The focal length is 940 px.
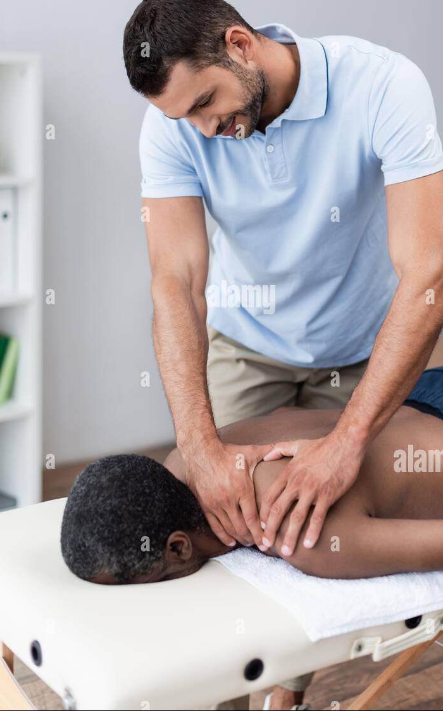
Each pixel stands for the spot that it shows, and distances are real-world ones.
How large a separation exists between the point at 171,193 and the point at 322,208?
0.29 metres

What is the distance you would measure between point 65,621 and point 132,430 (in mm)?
2291

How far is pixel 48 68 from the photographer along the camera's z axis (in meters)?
3.00

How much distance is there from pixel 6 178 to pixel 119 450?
1.15 meters

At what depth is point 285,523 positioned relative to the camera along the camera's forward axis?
1344mm

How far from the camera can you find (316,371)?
1910 millimetres

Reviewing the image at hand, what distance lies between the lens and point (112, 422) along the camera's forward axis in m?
3.42

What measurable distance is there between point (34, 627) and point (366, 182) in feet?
3.17

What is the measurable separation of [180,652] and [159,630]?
1.9 inches

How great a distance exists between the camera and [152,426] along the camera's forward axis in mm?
3526

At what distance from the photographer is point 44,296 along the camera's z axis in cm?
318

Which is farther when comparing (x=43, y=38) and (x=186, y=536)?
(x=43, y=38)

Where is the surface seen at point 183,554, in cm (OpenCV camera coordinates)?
(-5, 28, 133)

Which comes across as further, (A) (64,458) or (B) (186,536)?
(A) (64,458)

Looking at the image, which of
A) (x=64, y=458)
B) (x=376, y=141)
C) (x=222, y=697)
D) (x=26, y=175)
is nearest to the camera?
(x=222, y=697)

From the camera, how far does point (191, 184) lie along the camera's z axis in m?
1.77

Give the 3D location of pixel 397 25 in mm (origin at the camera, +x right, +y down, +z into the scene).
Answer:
(710, -1334, 3734)

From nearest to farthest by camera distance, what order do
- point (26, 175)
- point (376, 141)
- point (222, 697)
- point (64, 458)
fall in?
point (222, 697)
point (376, 141)
point (26, 175)
point (64, 458)

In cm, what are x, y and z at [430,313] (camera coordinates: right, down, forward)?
(33, -7, 148)

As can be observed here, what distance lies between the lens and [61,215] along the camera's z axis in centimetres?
315

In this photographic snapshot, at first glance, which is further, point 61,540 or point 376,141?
point 376,141

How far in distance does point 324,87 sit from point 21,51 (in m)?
1.58

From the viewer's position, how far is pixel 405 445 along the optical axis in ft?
4.90
